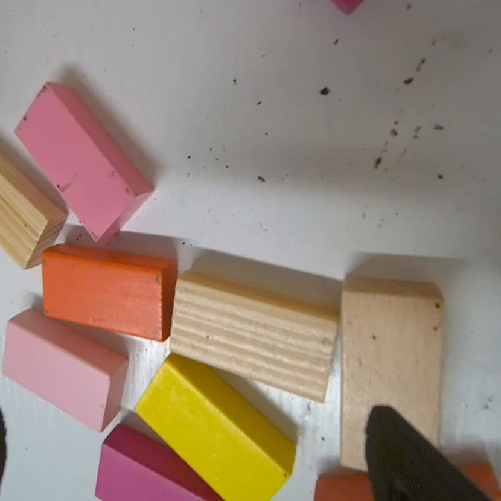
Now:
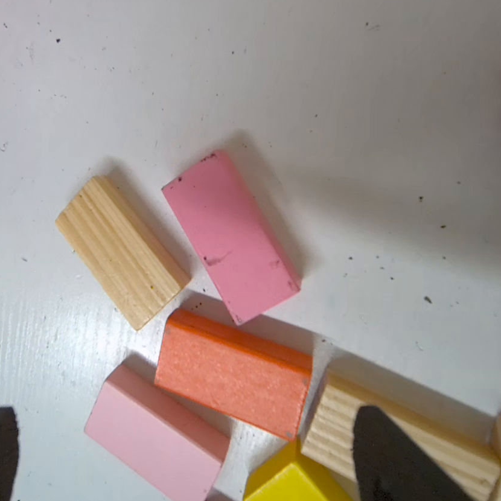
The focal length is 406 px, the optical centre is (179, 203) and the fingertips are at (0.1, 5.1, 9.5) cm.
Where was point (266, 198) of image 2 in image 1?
[110, 120]
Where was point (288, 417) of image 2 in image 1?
[153, 319]
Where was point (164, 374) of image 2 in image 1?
[50, 304]
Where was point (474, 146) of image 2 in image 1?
[269, 16]
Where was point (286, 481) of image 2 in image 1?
[163, 382]
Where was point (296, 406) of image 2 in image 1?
[158, 307]
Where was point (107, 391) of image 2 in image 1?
[12, 331]
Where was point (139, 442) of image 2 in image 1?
[43, 372]
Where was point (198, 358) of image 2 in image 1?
[72, 281]
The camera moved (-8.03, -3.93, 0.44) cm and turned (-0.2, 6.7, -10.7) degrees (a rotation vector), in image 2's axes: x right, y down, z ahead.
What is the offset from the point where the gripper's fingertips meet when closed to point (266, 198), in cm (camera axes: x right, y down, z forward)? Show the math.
In image 1: (110, 120)
Lens distortion: small
With the camera's turn undone = (110, 120) rotated by (0.2, -6.7, 10.7) degrees = (78, 100)
Shift in x = 78 - 266 = -188 px
Pixels from centre = 78 - 179 = -101 px
Depth = (focal length * move right - pixels from centre * move ahead) / shift = (406 * (-8.03) - (-101) * 0.44) / (-188) = (-3260.18 - (-44.44)) / (-188) = -3215.74 / (-188) = 17.1 cm
Right of the camera = (x - centre x) * depth / focal length = (266 - 179) * 17.1 / 406 = 3.7 cm
Down from the camera = (y - centre y) * depth / focal length = (198 - 203) * 17.1 / 406 = -0.2 cm
From the fingertips = (right, down, depth) - fingertips = (3.7, -0.2, 17.1) - (0.1, 5.1, 9.5) = (3.6, -5.3, 7.6) cm
Between the fingers? no
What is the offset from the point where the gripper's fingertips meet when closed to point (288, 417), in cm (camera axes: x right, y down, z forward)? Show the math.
In image 1: (153, 319)
Lens distortion: small
With the camera's turn undone = (153, 319) rotated by (0.2, -6.7, 10.7) degrees = (84, 308)
Shift in x = 84 - 288 = -204 px
Pixels from centre = 84 - 179 = -95 px
Depth = (focal length * move right - pixels from centre * move ahead) / shift = (406 * (-8.03) - (-95) * 0.44) / (-204) = (-3260.18 - (-41.8)) / (-204) = -3218.38 / (-204) = 15.8 cm
Right of the camera ≈ 4.2 cm
Down from the camera ≈ 7.8 cm
From the fingertips = (right, down, depth) - fingertips = (4.2, 7.8, 15.8) - (0.1, 5.1, 9.5) = (4.1, 2.7, 6.3) cm
Between the fingers? no
